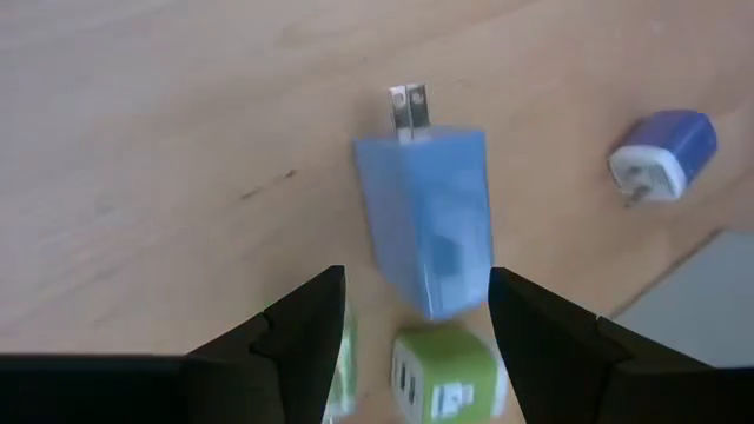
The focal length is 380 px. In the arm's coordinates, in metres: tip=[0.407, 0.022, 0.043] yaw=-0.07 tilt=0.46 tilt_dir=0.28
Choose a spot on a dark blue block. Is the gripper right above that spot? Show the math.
Dark blue block: pixel (662, 151)
Where the gripper would land: (354, 241)
Error right in the picture ≈ 0.139 m
Error up in the picture ≈ 0.036 m
Picture right, in the arm's axes = (cos(yaw), sin(yaw)) = (cos(-0.07), sin(-0.07)) = (0.998, -0.070)
Picture up, in the arm's axes = (-sin(yaw), cos(yaw)) = (0.070, 0.998)
Move = error right × picture right + error up × picture up = 0.139 × (0.998, -0.070) + 0.036 × (0.070, 0.998) = (0.141, 0.026) m
Goal = tip + move = (0.407, 0.022) + (0.141, 0.026) = (0.548, 0.048) m
Length of the move = √(0.141² + 0.026²) = 0.143 m
Lined up (within 0.02 m)? 0.143 ≥ 0.02, so no
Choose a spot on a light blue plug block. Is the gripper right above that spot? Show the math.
Light blue plug block: pixel (427, 231)
Where the gripper would land: (354, 241)
Error right in the picture ≈ 0.008 m
Error up in the picture ≈ 0.013 m
Picture right, in the arm's axes = (cos(yaw), sin(yaw)) = (cos(-0.07), sin(-0.07)) = (0.998, -0.070)
Picture up, in the arm's axes = (-sin(yaw), cos(yaw)) = (0.070, 0.998)
Move = error right × picture right + error up × picture up = 0.008 × (0.998, -0.070) + 0.013 × (0.070, 0.998) = (0.009, 0.012) m
Goal = tip + move = (0.407, 0.022) + (0.009, 0.012) = (0.416, 0.034) m
Length of the move = √(0.009² + 0.012²) = 0.015 m
Lined up (within 0.02 m)? 0.015 < 0.02, so yes
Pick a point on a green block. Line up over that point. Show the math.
Green block: pixel (448, 373)
Where the gripper would land: (354, 241)
Error right in the picture ≈ 0.032 m
Error up in the picture ≈ -0.054 m
Picture right, in the arm's axes = (cos(yaw), sin(yaw)) = (cos(-0.07), sin(-0.07)) = (0.998, -0.070)
Picture up, in the arm's axes = (-sin(yaw), cos(yaw)) = (0.070, 0.998)
Move = error right × picture right + error up × picture up = 0.032 × (0.998, -0.070) + (-0.054) × (0.070, 0.998) = (0.028, -0.056) m
Goal = tip + move = (0.407, 0.022) + (0.028, -0.056) = (0.435, -0.034) m
Length of the move = √(0.028² + (-0.056)²) = 0.063 m
Lined up to begin with (within 0.02 m)? 0.063 ≥ 0.02, so no
